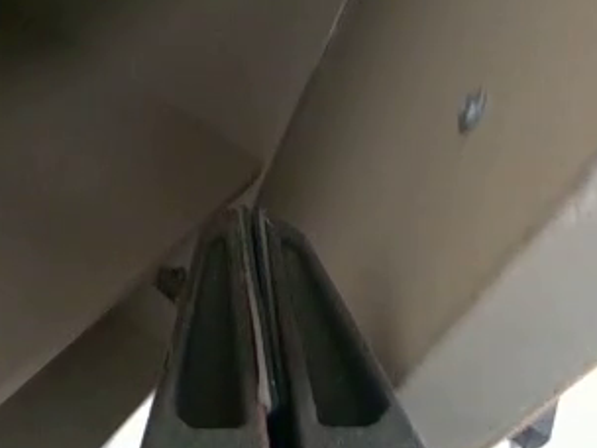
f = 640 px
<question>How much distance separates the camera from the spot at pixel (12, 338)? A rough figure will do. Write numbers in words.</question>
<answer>Thirteen inches</answer>
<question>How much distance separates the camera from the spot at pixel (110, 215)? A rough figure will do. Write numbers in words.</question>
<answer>Sixteen inches</answer>
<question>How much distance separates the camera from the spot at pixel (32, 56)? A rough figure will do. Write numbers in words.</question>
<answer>Twenty inches</answer>
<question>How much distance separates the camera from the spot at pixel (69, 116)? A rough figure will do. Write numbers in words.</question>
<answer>Nineteen inches</answer>
